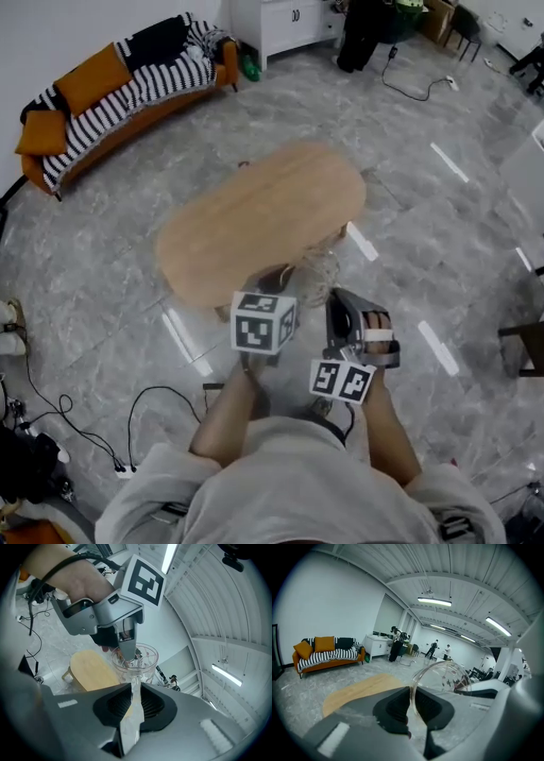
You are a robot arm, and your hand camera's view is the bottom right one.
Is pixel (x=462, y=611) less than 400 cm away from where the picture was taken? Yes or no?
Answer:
Yes.
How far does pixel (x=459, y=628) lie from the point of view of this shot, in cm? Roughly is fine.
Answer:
330 cm, roughly.
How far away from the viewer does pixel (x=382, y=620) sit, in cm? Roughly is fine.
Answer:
237 cm, roughly.
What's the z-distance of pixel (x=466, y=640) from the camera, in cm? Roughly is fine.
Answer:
That's 386 cm.
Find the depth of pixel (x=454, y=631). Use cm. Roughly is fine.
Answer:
391 cm or so.
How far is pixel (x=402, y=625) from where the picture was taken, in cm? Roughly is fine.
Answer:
Estimated at 338 cm.
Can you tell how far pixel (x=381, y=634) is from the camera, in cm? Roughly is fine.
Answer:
Roughly 262 cm from the viewpoint.
